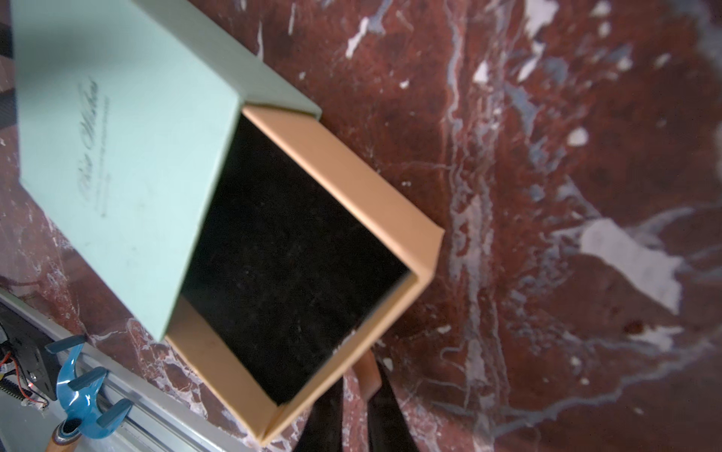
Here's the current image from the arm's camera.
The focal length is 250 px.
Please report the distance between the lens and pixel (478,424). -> 0.091 m or so.
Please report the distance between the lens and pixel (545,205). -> 0.068 m or so.
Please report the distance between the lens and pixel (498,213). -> 0.073 m or so.
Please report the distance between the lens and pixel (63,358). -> 0.246 m or so.
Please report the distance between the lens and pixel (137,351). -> 0.182 m or so.
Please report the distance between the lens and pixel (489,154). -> 0.070 m or so.
